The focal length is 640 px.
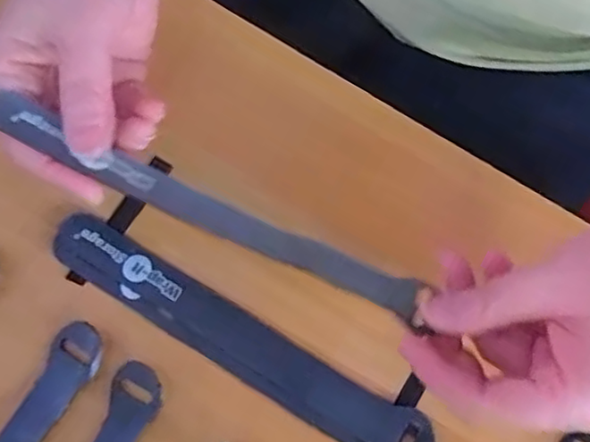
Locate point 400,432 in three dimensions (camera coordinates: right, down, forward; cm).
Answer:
(4.8, 9.6, 29.1)

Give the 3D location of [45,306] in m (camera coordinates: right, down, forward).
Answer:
(-0.117, 0.040, 0.312)

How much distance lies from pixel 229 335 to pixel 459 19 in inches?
8.70

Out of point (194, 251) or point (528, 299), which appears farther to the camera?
point (194, 251)

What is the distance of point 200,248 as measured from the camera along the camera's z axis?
0.33 meters

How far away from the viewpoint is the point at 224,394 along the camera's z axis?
300 millimetres

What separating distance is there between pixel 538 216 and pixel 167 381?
0.20 metres

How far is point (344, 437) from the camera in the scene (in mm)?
292

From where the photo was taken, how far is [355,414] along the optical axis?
0.29m

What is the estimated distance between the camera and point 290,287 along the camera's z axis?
328 mm

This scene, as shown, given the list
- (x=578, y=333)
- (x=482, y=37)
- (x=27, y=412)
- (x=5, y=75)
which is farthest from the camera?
(x=482, y=37)

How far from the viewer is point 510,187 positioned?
0.33 meters

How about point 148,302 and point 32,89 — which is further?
point 148,302

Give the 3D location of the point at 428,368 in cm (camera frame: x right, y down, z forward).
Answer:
(5.2, 5.7, 24.7)

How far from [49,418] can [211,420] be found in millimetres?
72

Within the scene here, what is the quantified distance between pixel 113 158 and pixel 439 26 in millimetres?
223

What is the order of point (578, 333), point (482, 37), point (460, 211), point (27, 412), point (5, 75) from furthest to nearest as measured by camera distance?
point (482, 37) → point (460, 211) → point (27, 412) → point (5, 75) → point (578, 333)

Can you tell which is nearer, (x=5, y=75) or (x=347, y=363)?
(x=5, y=75)

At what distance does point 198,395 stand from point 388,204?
13.7cm

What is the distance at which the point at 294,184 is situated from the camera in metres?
0.34

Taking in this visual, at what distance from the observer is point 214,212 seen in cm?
26.4

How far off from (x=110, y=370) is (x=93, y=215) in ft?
0.24

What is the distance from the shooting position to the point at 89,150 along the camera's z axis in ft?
0.81
